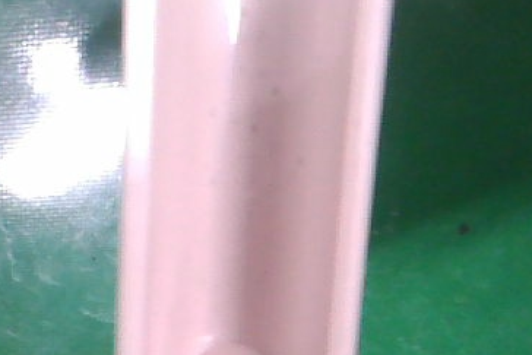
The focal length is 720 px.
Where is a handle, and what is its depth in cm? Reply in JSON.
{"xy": [241, 218], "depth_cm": 11.6}
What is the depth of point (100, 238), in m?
0.18
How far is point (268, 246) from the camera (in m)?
0.11
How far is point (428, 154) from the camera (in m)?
0.17
